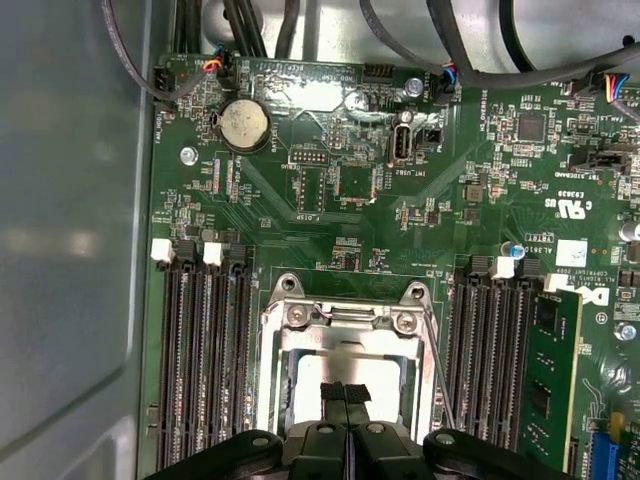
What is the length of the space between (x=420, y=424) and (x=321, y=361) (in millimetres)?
54

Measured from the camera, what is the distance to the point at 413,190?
0.171m

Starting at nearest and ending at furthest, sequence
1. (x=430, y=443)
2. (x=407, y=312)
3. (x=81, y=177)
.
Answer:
(x=430, y=443)
(x=81, y=177)
(x=407, y=312)

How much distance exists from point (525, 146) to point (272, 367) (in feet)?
0.478

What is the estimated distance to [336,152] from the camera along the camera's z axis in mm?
170

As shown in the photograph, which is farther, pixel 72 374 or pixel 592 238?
pixel 592 238

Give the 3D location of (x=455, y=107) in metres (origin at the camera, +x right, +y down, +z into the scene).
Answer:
(0.058, -0.059, 0.169)

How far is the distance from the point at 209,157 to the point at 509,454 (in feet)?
0.492

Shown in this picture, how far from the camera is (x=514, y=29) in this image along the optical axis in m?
0.169

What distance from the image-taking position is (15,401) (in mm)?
105

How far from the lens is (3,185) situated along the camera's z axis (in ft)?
0.316

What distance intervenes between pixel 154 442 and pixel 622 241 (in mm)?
224

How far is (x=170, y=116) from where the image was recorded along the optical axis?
0.170m

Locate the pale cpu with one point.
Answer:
(299, 386)

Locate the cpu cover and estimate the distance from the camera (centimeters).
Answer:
(346, 339), 16.6 centimeters

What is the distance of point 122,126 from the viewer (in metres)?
0.151

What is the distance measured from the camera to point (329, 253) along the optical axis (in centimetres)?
17.2

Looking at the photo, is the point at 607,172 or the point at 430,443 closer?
the point at 430,443

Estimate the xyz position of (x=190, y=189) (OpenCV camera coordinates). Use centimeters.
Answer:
(-5.6, -2.4, 17.1)
